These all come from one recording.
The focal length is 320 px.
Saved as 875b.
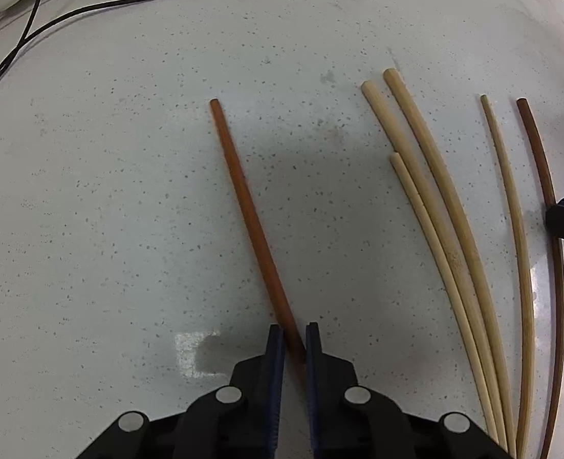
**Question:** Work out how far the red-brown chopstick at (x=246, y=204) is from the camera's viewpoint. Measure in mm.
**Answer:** 135

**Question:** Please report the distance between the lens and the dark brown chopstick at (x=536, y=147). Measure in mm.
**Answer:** 144

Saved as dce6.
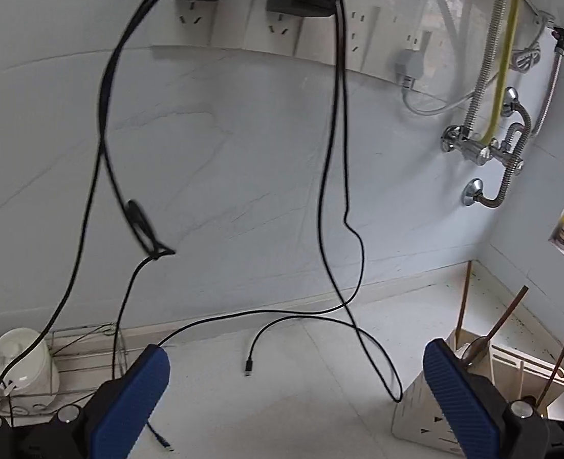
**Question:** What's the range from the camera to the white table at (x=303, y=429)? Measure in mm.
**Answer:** 357

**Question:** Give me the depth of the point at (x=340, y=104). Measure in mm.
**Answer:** 350

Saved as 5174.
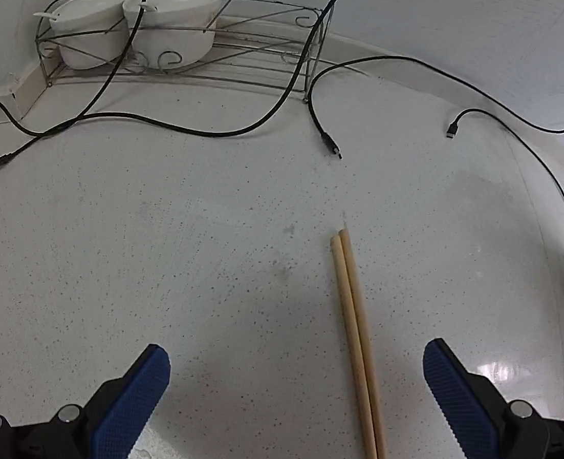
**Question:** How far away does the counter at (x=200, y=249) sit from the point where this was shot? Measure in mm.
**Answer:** 205

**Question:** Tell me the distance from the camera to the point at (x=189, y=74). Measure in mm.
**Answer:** 295

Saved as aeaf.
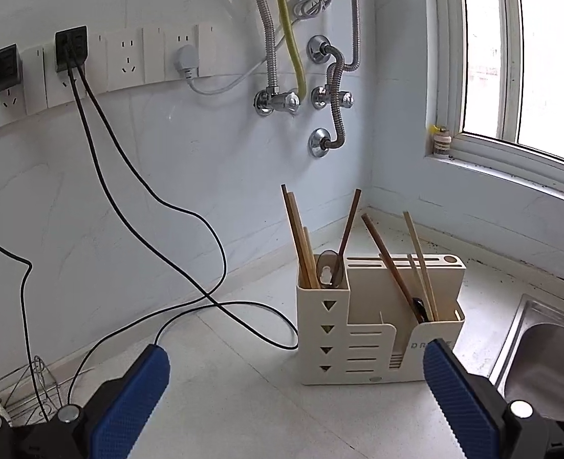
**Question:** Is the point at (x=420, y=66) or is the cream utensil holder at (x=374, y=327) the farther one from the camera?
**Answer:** point at (x=420, y=66)

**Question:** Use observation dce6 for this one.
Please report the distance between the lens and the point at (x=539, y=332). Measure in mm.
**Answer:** 563

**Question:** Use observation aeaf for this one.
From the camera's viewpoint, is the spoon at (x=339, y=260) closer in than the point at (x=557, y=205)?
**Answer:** Yes.

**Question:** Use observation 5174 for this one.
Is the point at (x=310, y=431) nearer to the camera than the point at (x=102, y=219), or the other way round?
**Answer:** point at (x=310, y=431)

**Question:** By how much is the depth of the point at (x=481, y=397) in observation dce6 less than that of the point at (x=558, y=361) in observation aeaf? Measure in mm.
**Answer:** 298

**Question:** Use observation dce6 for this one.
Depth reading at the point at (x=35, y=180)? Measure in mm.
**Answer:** 251

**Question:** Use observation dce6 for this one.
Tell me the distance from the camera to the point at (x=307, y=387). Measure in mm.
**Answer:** 418

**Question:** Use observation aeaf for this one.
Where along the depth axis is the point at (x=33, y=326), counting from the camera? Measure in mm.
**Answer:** 356

